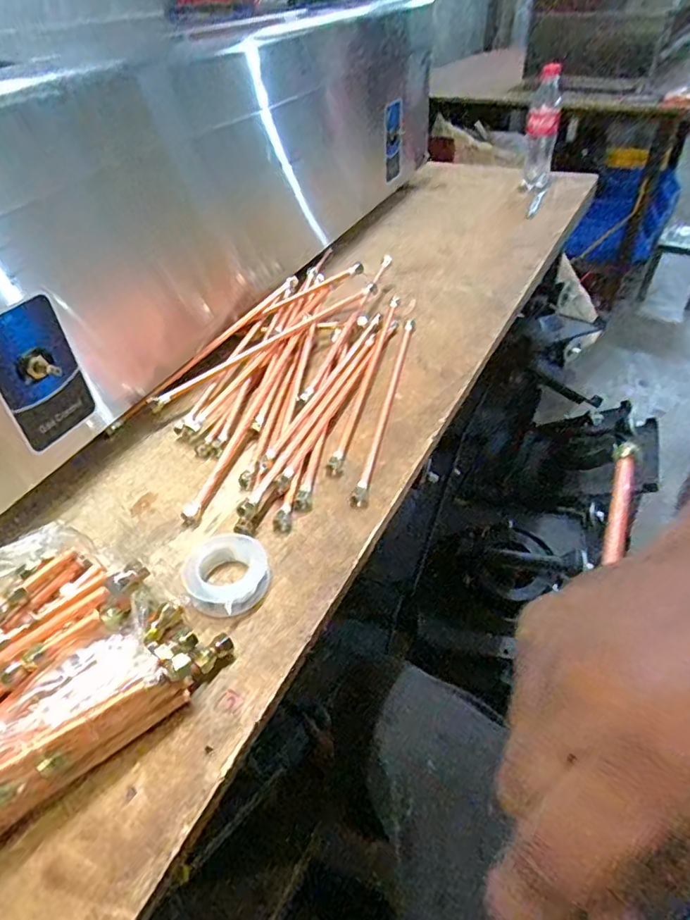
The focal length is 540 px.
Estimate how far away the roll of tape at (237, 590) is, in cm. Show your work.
Endpoints: (180, 575), (271, 575)
True size ≈ 6.8 cm
Apparent size = 271 - 180 = 91 px
Depth = focal length · true size / apparent size = 540 · 6.8 / 91 = 40.4 cm
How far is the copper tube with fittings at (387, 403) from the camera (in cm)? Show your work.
Endpoints: (407, 320), (357, 508)
True size ≈ 20.0 cm
Apparent size = √((407 - 357)² + (508 - 320)²) = 195 px
Depth = focal length · true size / apparent size = 540 · 20.0 / 195 = 55.4 cm
